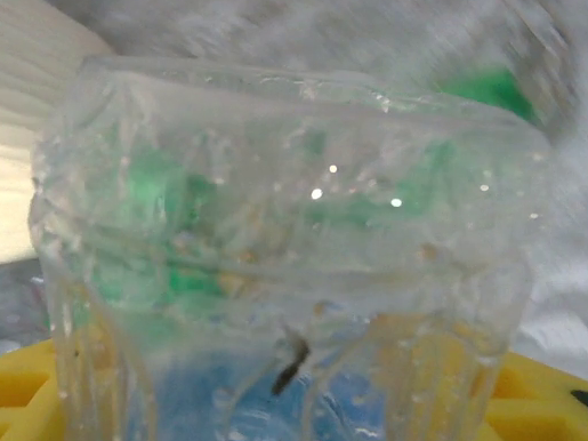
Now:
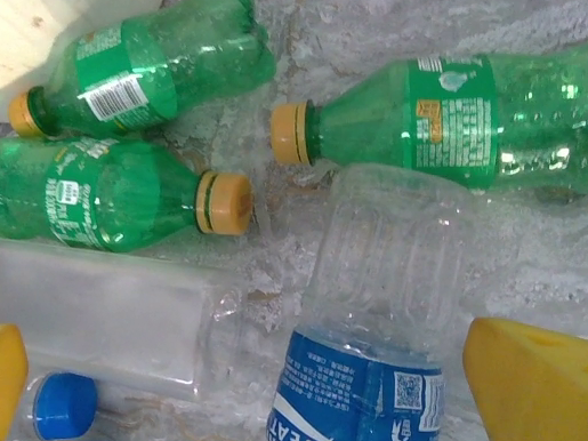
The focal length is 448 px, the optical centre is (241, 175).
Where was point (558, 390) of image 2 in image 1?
on the gripper
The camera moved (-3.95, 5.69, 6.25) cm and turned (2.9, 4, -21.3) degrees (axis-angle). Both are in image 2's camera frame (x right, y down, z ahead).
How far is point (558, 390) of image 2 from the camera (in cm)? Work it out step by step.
Same point in image 1: it moves with the camera, so can't triangulate
Depth by eye ≈ 6.7 cm
